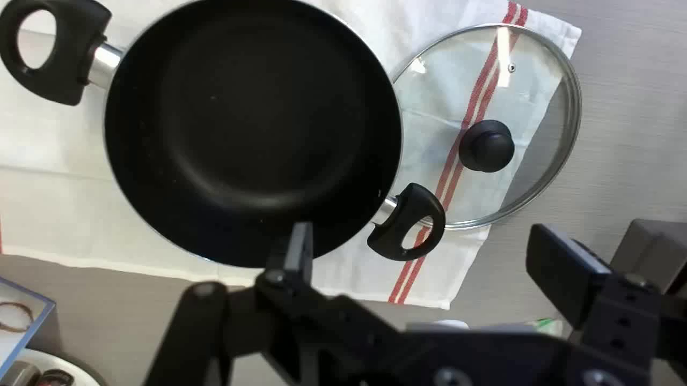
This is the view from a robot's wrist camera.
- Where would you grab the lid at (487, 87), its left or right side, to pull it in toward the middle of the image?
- Left
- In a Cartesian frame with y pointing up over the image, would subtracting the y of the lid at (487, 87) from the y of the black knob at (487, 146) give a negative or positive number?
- Negative
